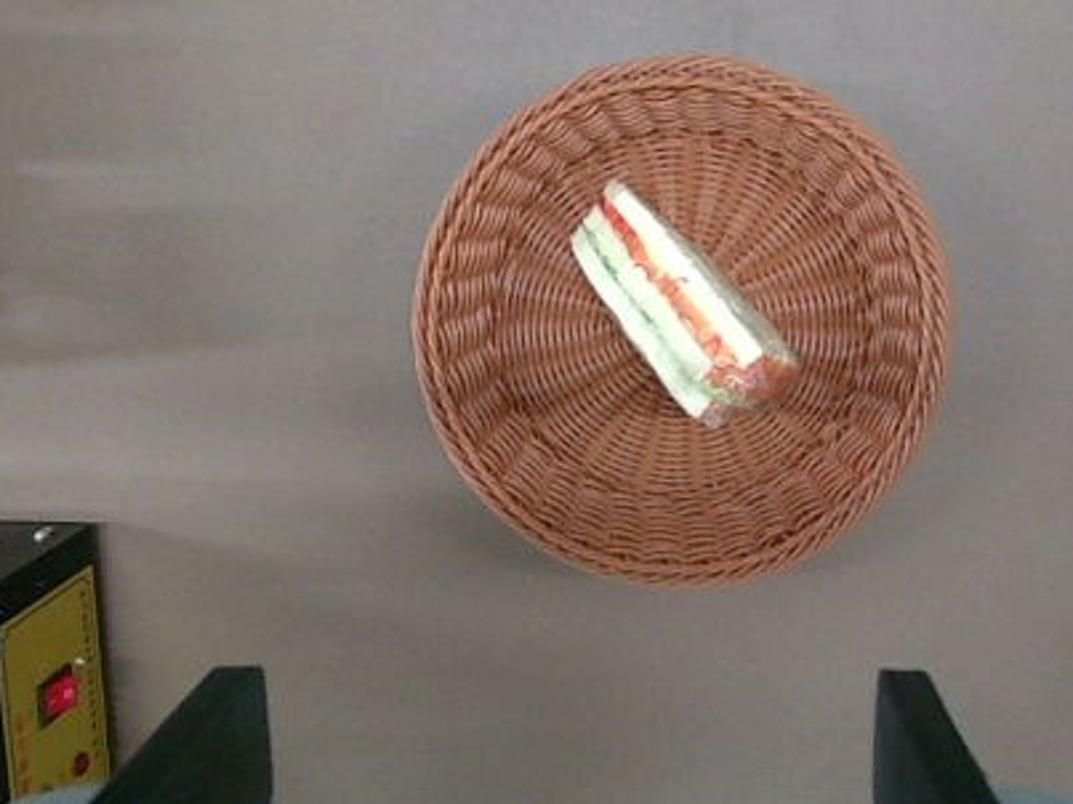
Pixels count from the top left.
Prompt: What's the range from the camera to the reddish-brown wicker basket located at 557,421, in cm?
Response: Its depth is about 61.9 centimeters.

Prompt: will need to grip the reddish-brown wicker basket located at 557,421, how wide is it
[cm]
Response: Somewhere near 28.8 centimeters.

